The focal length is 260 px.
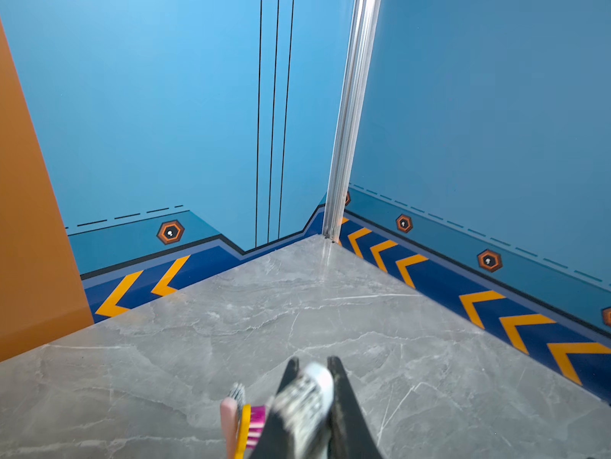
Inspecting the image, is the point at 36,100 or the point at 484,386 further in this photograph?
the point at 484,386

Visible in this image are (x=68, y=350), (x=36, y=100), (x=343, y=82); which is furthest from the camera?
(x=343, y=82)

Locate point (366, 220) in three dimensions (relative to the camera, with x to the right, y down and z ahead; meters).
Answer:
(0.179, -0.025, 0.738)

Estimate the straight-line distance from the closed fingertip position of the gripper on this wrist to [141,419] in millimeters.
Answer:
344

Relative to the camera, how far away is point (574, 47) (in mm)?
380

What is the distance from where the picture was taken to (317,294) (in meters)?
0.545

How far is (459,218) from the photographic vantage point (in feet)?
1.827

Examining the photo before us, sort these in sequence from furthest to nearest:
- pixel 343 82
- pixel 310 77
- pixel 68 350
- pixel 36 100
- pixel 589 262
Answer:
pixel 343 82 → pixel 310 77 → pixel 589 262 → pixel 68 350 → pixel 36 100

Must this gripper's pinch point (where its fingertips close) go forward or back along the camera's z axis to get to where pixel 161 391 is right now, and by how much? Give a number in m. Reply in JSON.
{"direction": "forward", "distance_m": 0.256}

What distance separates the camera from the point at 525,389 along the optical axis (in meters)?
0.402

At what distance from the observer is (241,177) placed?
1.799 feet

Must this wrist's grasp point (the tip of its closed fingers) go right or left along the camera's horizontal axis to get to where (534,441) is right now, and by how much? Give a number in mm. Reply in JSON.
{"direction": "right", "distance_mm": 306}

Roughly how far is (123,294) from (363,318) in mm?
437

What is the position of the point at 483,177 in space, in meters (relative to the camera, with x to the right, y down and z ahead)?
(0.364, -0.100, 0.506)

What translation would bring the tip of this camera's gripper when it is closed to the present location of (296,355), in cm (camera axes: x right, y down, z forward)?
(-1.8, 14.0, 32.0)

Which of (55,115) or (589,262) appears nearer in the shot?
(55,115)

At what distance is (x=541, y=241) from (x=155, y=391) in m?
0.674

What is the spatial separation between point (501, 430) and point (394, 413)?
14.7 cm

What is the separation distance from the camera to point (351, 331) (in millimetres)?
470

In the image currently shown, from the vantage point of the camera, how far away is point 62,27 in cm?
30.6

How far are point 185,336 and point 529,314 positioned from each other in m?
0.650

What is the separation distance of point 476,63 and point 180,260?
26.60 inches

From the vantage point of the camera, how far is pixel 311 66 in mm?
563

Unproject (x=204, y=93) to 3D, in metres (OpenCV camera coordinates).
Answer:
(-0.169, -0.215, 0.437)

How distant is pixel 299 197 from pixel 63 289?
48.6 cm

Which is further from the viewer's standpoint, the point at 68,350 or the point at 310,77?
the point at 310,77

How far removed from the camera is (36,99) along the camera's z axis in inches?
12.33
